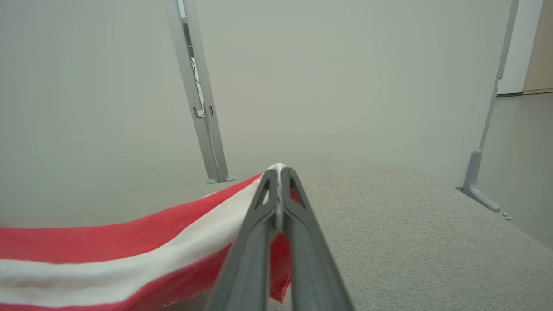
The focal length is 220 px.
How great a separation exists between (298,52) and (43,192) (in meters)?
1.060

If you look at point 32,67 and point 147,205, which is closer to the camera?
point 147,205

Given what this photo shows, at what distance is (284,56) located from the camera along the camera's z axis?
2.253 ft

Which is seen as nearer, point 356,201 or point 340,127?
point 356,201

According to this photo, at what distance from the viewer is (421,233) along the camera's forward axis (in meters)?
0.307

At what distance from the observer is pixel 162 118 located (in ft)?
2.381

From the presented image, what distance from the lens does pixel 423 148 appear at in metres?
0.828

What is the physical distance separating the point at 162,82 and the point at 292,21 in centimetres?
43.6

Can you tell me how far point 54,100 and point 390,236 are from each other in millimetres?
993

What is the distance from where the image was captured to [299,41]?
2.217 ft

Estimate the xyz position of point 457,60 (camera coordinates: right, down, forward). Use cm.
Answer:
(59.1, -30.9, 72.1)

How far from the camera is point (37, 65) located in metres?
0.636

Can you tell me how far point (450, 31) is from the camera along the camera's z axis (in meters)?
0.687

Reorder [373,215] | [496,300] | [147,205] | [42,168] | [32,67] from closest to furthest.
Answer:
1. [496,300]
2. [373,215]
3. [147,205]
4. [32,67]
5. [42,168]

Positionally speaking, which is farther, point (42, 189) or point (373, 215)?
point (42, 189)

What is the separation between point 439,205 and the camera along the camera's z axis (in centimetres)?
36.7

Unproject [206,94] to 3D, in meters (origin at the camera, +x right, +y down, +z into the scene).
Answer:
(-0.225, -0.197, 0.710)

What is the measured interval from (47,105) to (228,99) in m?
0.592

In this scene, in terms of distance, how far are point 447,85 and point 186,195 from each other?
0.874 metres

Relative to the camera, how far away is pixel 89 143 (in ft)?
2.414

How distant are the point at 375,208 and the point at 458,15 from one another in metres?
0.721

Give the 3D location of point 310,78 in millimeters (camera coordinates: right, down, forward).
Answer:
(108, -245, 715)

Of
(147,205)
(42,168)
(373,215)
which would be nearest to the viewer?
(373,215)
